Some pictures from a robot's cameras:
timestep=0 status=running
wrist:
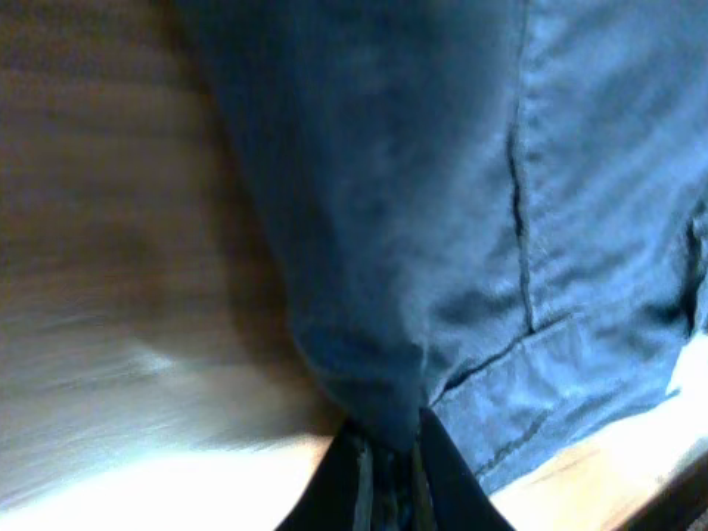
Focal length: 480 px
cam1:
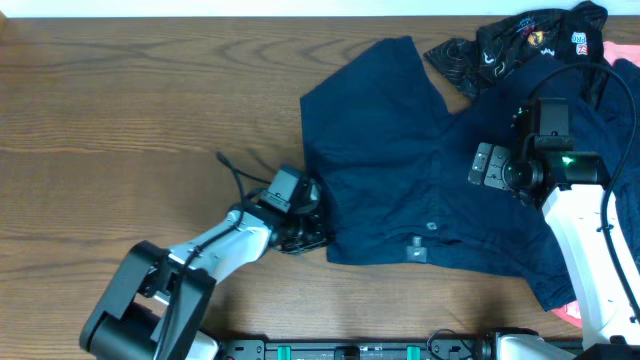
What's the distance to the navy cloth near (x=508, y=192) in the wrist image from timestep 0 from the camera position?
10.2cm
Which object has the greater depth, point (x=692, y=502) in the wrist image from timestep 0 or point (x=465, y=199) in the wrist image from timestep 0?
Point (x=692, y=502) in the wrist image from timestep 0
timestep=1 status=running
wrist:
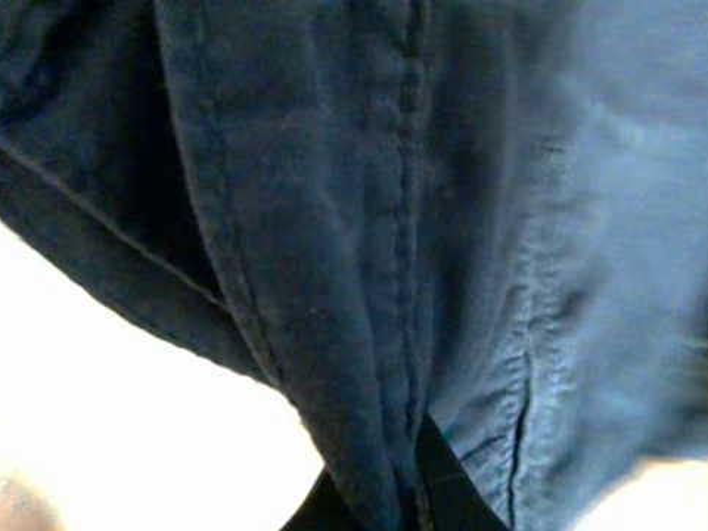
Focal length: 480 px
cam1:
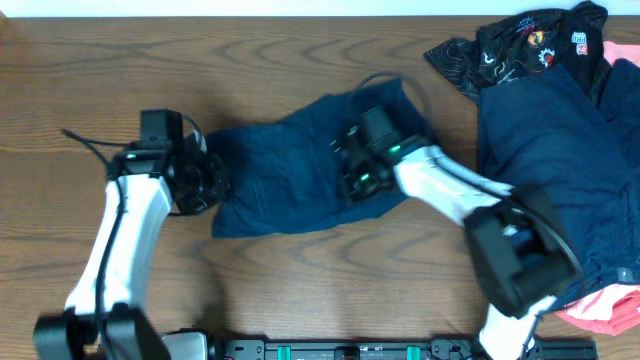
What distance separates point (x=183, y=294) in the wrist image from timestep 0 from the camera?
7.3cm
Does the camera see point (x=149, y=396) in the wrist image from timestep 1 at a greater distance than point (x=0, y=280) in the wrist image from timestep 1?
Yes
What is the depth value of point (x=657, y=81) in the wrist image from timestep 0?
11.9cm
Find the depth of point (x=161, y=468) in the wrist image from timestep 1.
19.6cm
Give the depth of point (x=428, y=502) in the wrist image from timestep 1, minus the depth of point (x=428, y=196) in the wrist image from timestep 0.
-2.9cm
